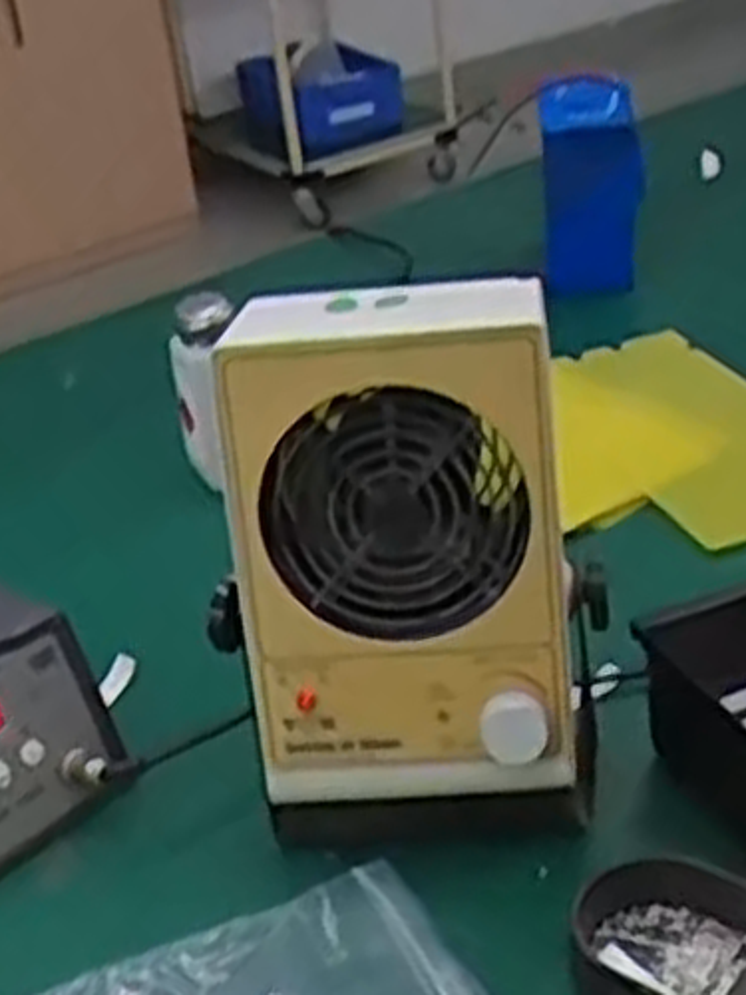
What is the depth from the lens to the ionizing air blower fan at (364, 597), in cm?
67.7
